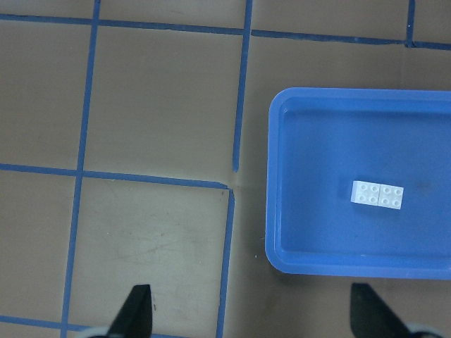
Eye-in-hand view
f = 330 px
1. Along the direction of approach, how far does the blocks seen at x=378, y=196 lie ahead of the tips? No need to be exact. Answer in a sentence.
Looking down the gripper's axis, the fingertips are behind the blocks seen at x=378, y=196 by 0.31 m.
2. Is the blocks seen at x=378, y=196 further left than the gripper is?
no
